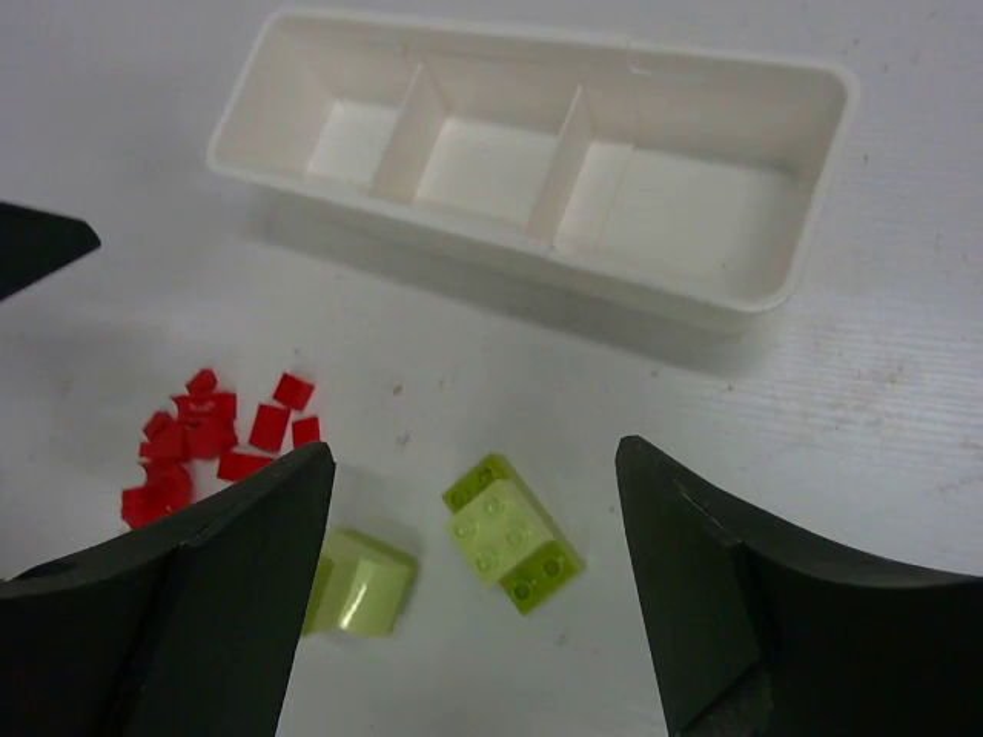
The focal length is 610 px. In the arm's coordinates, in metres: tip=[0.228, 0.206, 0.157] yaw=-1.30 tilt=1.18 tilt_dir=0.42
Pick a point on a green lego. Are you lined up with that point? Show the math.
Green lego: at (363, 579)
Spot straight below the gripper: (588, 493)
Gap right in the picture ≈ -0.092 m
Gap up in the picture ≈ -0.036 m
Picture right, in the arm's axes = (cos(yaw), sin(yaw)) = (cos(-1.30), sin(-1.30)) = (0.267, -0.964)
Picture up, in the arm's axes = (-sin(yaw), cos(yaw)) = (0.964, 0.267)
Move = gap right · picture right + gap up · picture up = -0.092 · (0.267, -0.964) + (-0.036) · (0.964, 0.267) = (-0.059, 0.079) m
Goal = tip + move = (0.228, 0.206) + (-0.059, 0.079) = (0.169, 0.285) m
Length of the move = √((-0.059)² + 0.079²) = 0.099 m
Lined up (within 0.02 m)? 0.099 ≥ 0.02, so no
